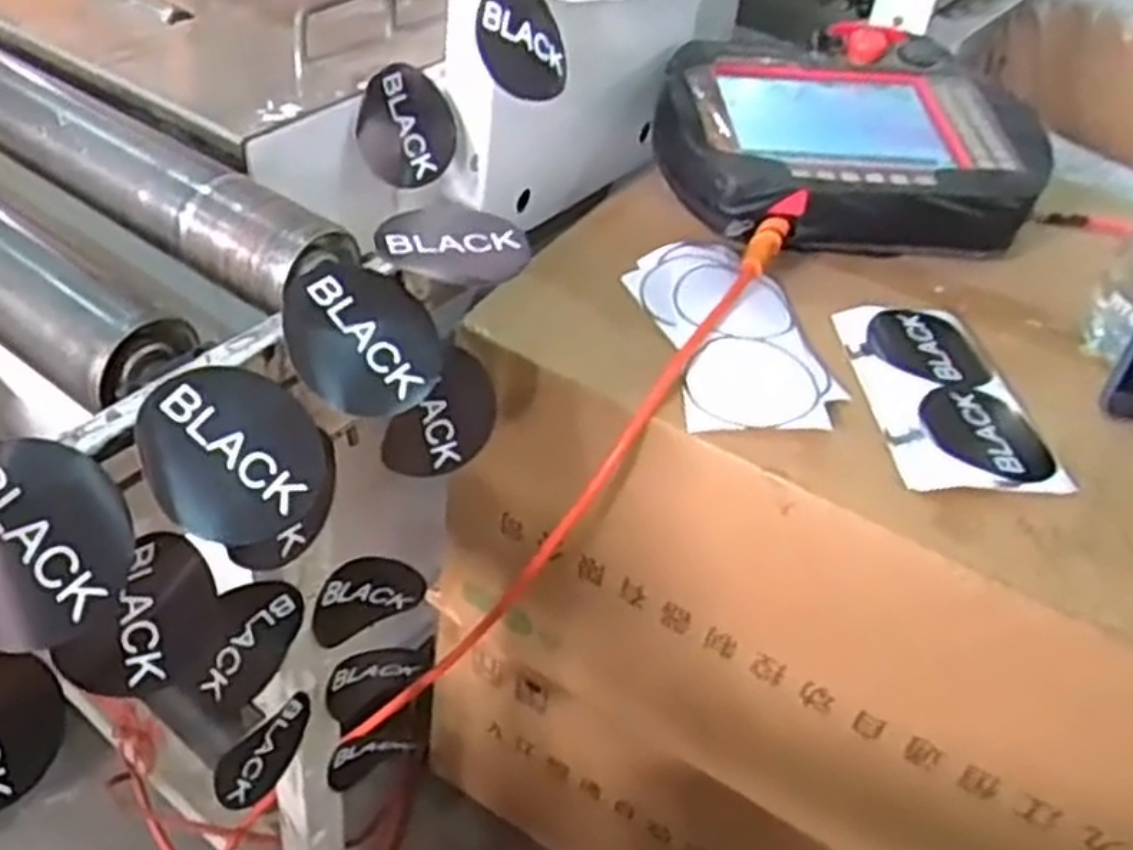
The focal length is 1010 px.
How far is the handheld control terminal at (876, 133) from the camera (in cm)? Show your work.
Edges: (652, 138), (1051, 148)
Actual size ≈ 30.4 cm
Size in the image = √((1051 - 652)² + (148 - 138)²) = 399 px
Distance from the camera = focal length × actual size / size in the image = 1010 × 30.4 / 399 = 77.0 cm
